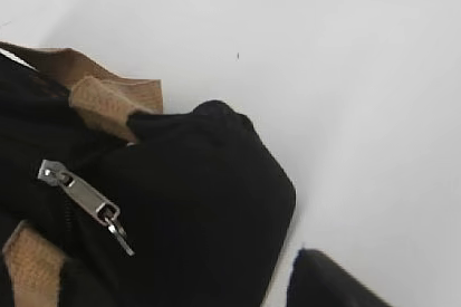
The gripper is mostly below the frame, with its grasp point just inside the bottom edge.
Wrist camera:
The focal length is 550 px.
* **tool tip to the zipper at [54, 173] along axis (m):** 0.084
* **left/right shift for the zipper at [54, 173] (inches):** left 1.3
